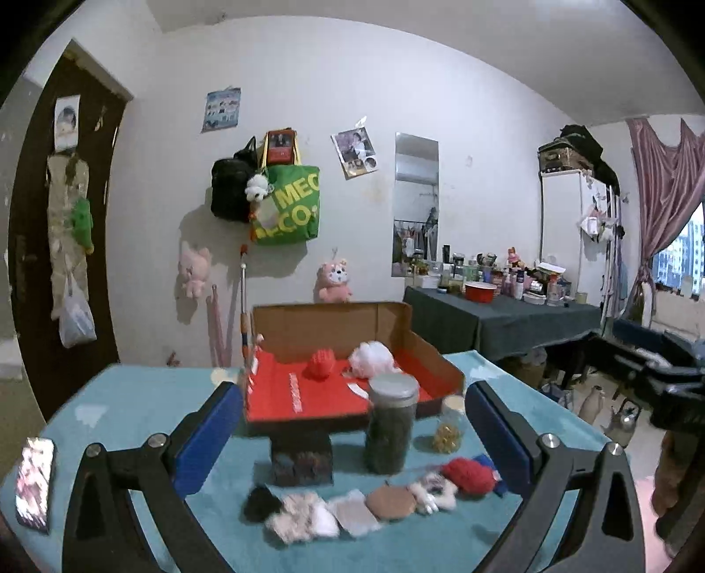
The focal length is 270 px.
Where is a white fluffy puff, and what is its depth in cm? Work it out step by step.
Position in the image: (372, 359)
Edges: (349, 364), (391, 354)
Size in pixels = √((391 - 349)² + (364 - 354)²) = 43 px
True size ≈ 9.0 cm
Depth = focal length · true size / size in pixels = 270 · 9.0 / 43 = 56.5 cm
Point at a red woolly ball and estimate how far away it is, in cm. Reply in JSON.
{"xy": [469, 476], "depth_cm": 24.6}
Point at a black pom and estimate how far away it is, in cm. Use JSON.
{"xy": [261, 504], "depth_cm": 20.2}
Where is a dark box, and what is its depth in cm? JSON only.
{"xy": [302, 461], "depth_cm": 25.2}
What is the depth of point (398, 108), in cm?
130.3
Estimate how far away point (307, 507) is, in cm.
21.6
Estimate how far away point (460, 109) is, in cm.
138.1
